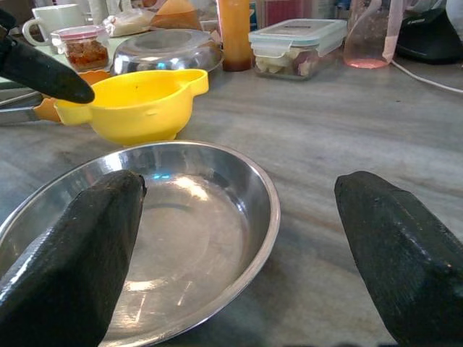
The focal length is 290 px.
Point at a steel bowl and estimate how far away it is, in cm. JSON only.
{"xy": [206, 57], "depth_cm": 42.5}
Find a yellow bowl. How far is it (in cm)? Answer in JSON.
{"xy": [143, 106], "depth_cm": 24.1}
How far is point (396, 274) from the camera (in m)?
0.066
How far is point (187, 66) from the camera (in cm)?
40.9
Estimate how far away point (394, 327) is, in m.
0.068
